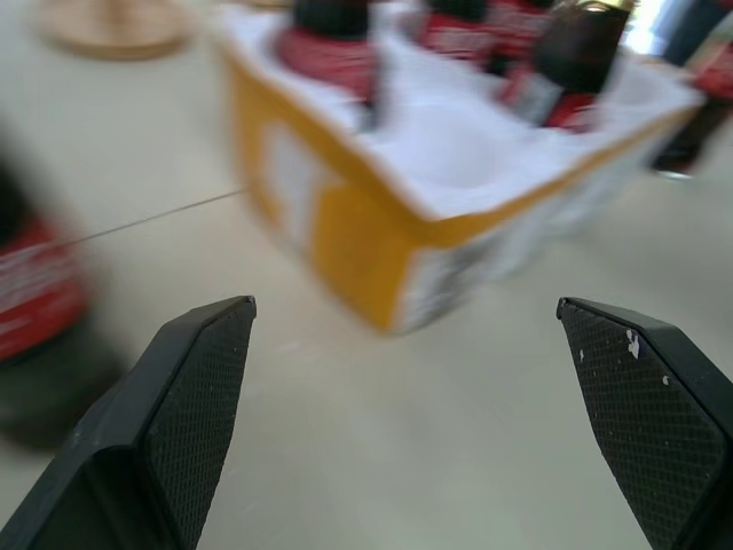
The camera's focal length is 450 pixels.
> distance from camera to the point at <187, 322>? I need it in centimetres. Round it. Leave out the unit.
8
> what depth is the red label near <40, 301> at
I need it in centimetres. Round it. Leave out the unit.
14
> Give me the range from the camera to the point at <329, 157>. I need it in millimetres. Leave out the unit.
194
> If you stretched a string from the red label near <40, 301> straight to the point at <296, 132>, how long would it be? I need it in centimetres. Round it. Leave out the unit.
12
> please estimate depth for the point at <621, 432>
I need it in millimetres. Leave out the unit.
79
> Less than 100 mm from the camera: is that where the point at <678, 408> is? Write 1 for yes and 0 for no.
1
